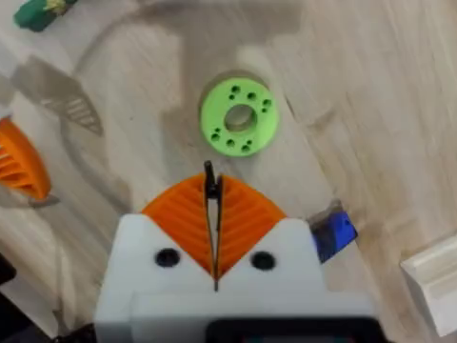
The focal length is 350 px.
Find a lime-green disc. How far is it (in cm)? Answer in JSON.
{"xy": [239, 95], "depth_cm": 37.8}
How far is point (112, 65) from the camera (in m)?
0.373
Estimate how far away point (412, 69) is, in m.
0.407
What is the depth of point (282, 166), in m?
0.438
